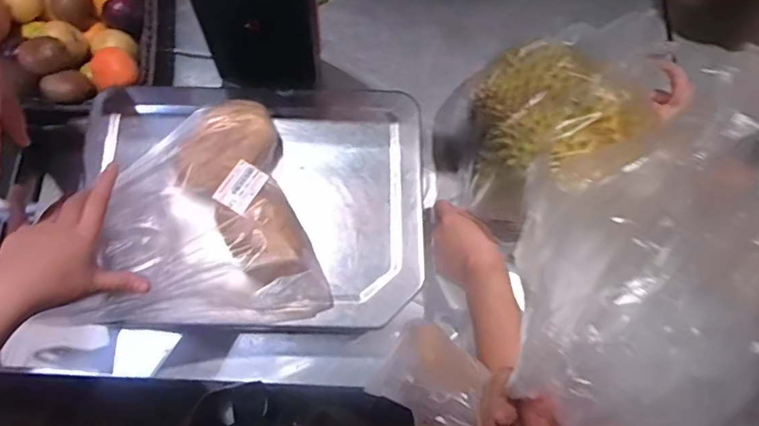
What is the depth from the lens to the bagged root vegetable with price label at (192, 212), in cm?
52.3
